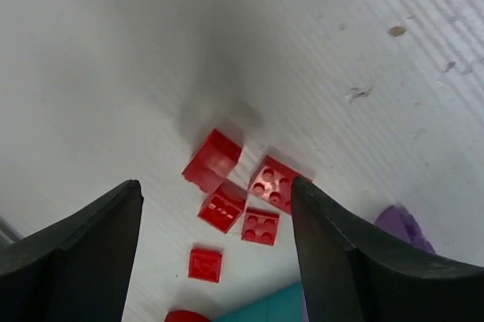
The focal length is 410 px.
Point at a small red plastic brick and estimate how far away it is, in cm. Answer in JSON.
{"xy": [261, 223], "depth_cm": 18.8}
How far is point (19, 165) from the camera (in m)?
0.199
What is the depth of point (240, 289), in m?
0.208
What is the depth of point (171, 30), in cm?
16.3
